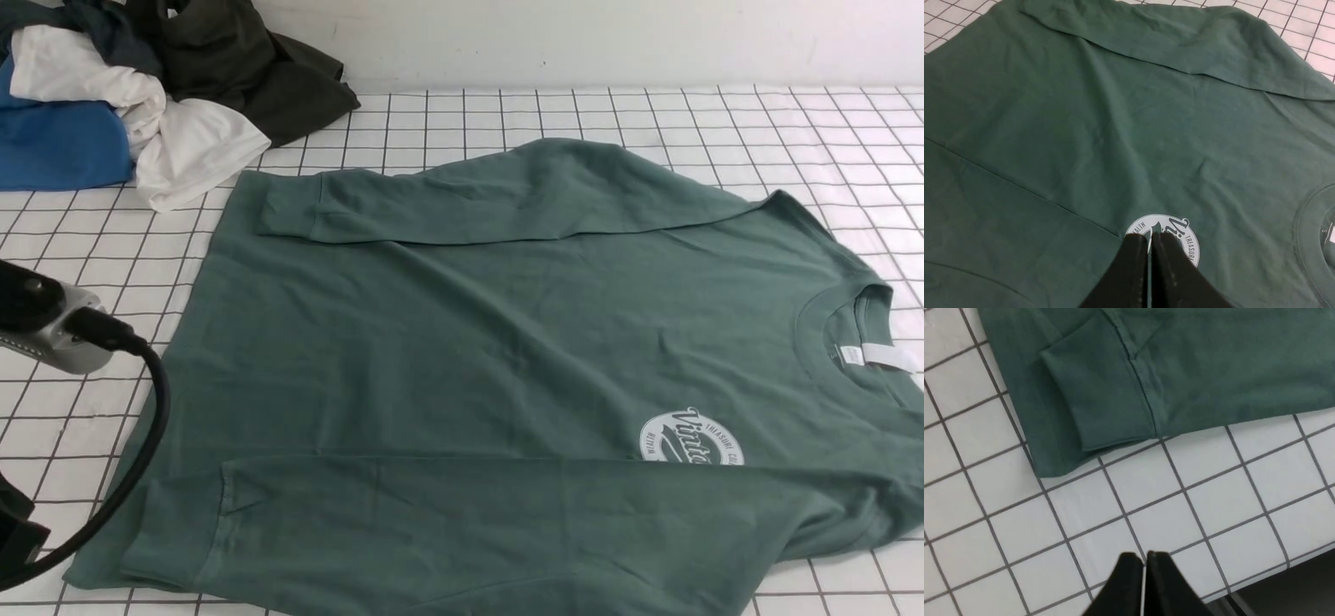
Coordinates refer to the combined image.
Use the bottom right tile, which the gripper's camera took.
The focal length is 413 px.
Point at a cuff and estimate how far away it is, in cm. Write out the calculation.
Location: (1101, 400)
Edges: (1075, 330), (1125, 441)
Apparent size = √((1125 - 1075)² + (441 - 330)²) = 122 px
Physical size ≈ 8.9 cm
Depth = focal length · physical size / apparent size = 413 · 8.9 / 122 = 30.1 cm
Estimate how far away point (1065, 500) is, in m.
0.312
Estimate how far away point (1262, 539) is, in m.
0.317
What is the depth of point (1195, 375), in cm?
30.7
